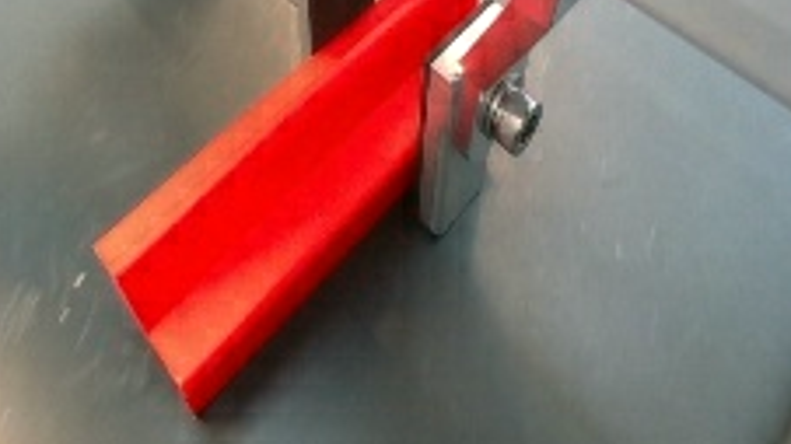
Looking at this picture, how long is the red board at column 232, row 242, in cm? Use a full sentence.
The span of the red board at column 232, row 242 along its longest direction is 11.0 centimeters.

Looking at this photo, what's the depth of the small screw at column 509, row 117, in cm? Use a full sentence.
Relative to the camera, the small screw at column 509, row 117 sits at a depth of 12.2 centimeters.

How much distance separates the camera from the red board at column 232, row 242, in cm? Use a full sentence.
The red board at column 232, row 242 lies at roughly 12.8 centimeters from the camera.

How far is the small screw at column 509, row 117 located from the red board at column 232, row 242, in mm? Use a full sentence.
Measured in 3D, the distance from the small screw at column 509, row 117 to the red board at column 232, row 242 is 67 millimeters.

